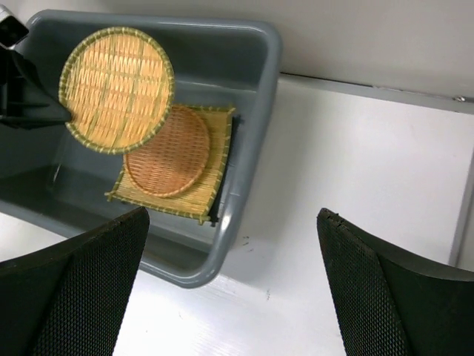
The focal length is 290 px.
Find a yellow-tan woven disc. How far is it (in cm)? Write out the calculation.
Location: (117, 77)
Opposite edges: (116, 27), (116, 153)
Apparent size = 153 − 27 = 126 px
Real size ≈ 17.8 cm
Distance = focal length × real size ÷ apparent size = 290 × 17.8 ÷ 126 = 41.0 cm
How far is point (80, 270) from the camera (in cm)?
8.8
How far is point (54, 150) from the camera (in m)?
0.630
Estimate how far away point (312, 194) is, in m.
0.483
